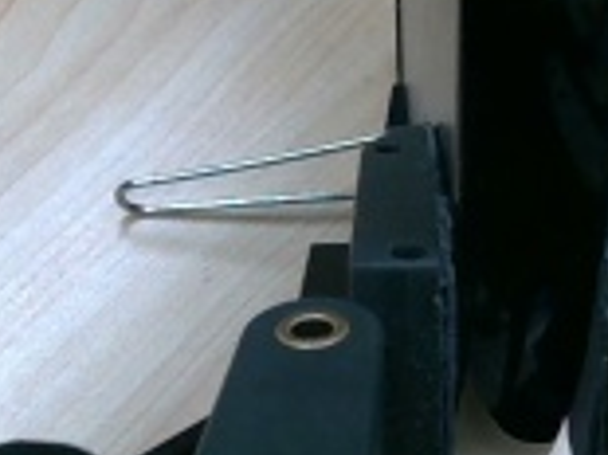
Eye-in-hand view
Compute the depth of the spot at x=111, y=280 in camera coordinates. Answer in a sentence.

In camera coordinates, the spot at x=111, y=280 has a depth of 0.215m.

For the spot at x=378, y=347 and the spot at x=158, y=33, which is farther from the camera? Answer in a sentence.

Measured from the camera, the farther of the spot at x=378, y=347 and the spot at x=158, y=33 is the spot at x=158, y=33.

In three-dimensional space, how far apart are the spot at x=284, y=198 and the spot at x=378, y=347? Answer in a sentence.

The distance separating the spot at x=284, y=198 and the spot at x=378, y=347 is roughly 0.160m.

How much distance separates the camera from the spot at x=284, y=198? Answer in a sentence.

The image puts the spot at x=284, y=198 at a depth of 0.233m.

The spot at x=586, y=103 is how far from the camera? Answer in a sentence.

From where the picture was taken, the spot at x=586, y=103 is about 0.076m away.

quick q: the spot at x=166, y=37 under 0.35m from the cam?

yes

how far is it the spot at x=158, y=33 to the spot at x=111, y=280
Tell me briefly.

Straight-line distance, the spot at x=158, y=33 to the spot at x=111, y=280: 0.085m.

